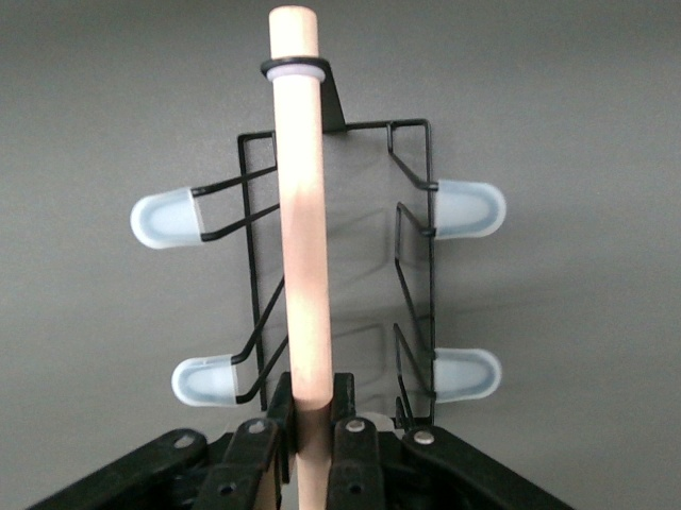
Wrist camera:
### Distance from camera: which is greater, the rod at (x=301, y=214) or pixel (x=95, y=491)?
The rod at (x=301, y=214) is the more distant one.

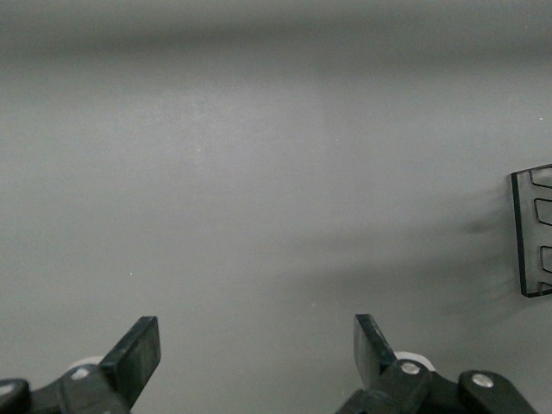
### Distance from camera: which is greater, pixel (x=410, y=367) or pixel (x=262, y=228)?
Pixel (x=262, y=228) is the more distant one.

